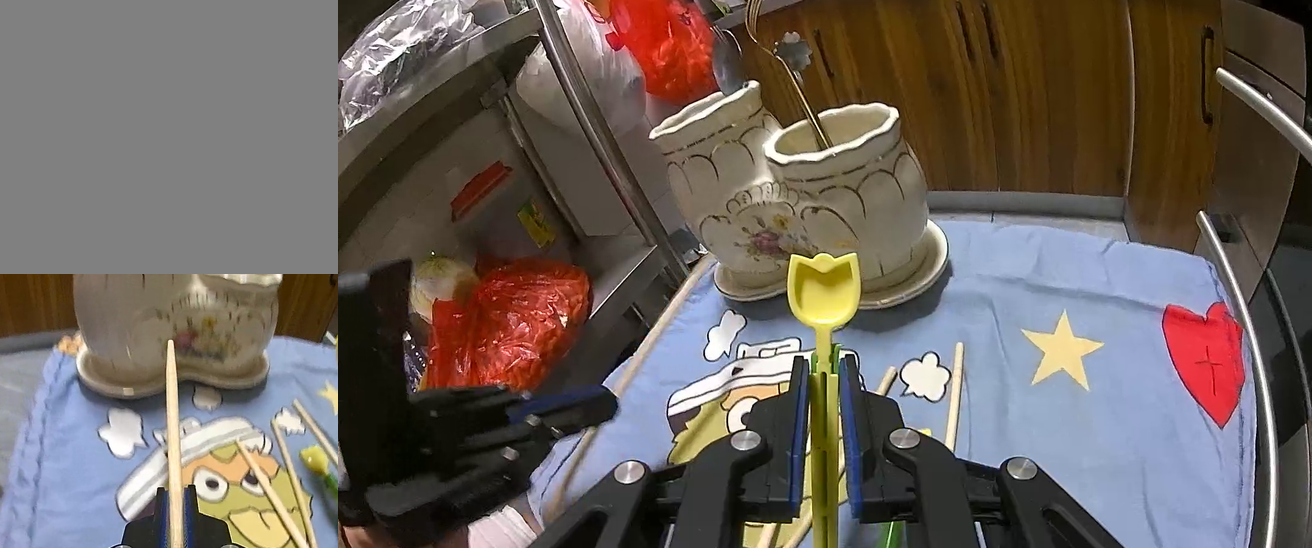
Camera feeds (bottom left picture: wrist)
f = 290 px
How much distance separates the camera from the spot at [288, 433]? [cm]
The depth is 24.6 centimeters.
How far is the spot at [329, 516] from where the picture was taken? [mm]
About 188 millimeters from the camera.
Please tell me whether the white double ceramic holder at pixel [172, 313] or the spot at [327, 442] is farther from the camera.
The spot at [327, 442] sits farther back.
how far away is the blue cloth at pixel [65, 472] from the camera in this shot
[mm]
About 200 millimeters.
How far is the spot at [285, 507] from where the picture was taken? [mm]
The spot at [285, 507] sits about 194 millimeters away.
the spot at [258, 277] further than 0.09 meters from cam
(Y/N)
Y
